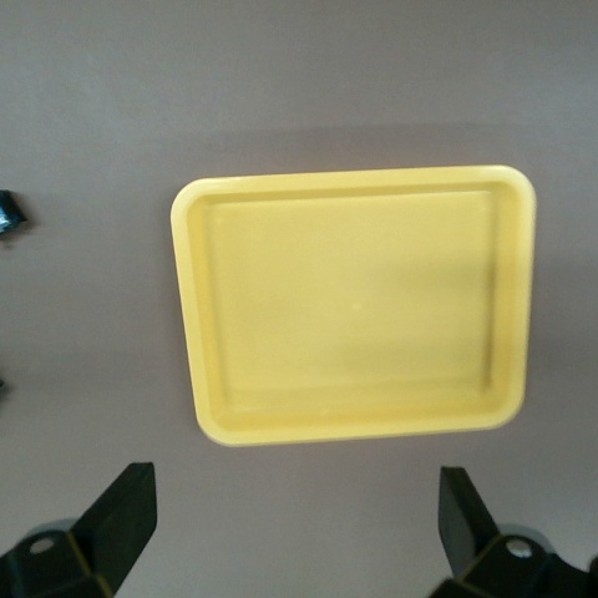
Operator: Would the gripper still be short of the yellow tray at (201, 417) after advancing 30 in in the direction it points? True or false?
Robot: false
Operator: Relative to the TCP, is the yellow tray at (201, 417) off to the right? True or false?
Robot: false
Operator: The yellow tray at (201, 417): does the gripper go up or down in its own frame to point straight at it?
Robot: down
